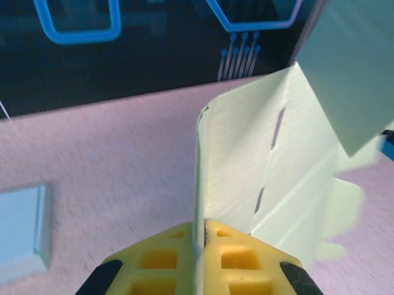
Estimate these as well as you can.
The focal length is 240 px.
Of the paper box @ 271,159 and the light blue box @ 22,230, which has the smaller depth? -> The paper box is nearer.
Which one is deeper in the image, pixel 138,90 or pixel 222,256? -> Pixel 138,90 is the farther one.
Tell me the distance from the viewpoint to pixel 134,25. Measure in millimetres. -> Somewhere near 471 millimetres.
At what distance from the camera does pixel 204,59 appear (millimetres)? -> About 603 millimetres.
From this vantage point, how far off is pixel 172,11 (millimetres)? -> It's roughly 488 millimetres from the lens.
Depth of pixel 273,193 from the viewer (millimetres)? -> 140 millimetres from the camera.
Camera-to-pixel 304,141 range (millimetres)? -> I'd say 140 millimetres.
